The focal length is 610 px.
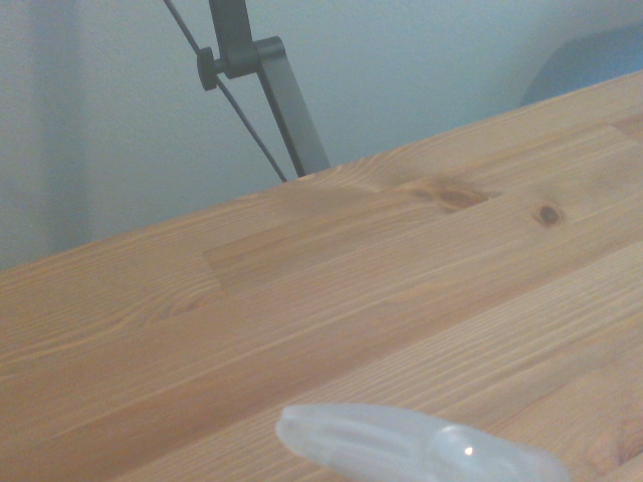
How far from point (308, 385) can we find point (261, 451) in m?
0.044

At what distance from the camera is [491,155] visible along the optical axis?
485 millimetres

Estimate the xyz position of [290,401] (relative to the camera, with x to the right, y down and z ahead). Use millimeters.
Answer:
(-14, 79, 315)

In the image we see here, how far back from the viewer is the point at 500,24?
993mm

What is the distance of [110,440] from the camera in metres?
0.299

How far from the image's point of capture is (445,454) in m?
0.295

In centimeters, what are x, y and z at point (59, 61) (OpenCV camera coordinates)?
(-30.3, -21.9, 71.8)

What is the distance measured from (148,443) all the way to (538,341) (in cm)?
21.6

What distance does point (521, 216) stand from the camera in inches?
16.83

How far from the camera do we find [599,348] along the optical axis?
1.119ft

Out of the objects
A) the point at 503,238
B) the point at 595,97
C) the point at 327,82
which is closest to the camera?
the point at 503,238

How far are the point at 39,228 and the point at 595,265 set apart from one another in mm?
729

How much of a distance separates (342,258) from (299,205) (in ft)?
0.206

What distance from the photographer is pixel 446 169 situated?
0.470m

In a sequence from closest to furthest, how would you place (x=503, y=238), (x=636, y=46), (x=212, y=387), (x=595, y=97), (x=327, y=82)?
1. (x=212, y=387)
2. (x=503, y=238)
3. (x=595, y=97)
4. (x=327, y=82)
5. (x=636, y=46)

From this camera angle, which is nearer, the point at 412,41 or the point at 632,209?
the point at 632,209

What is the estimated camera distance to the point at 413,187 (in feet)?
1.484

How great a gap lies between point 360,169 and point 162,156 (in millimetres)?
471

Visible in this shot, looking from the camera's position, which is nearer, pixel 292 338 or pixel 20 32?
pixel 292 338

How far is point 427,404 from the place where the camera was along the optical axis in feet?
1.031

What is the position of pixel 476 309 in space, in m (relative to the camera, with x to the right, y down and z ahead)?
(0.094, 0.037, 0.362)

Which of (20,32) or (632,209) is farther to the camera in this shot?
(20,32)

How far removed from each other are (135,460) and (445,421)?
15.2cm
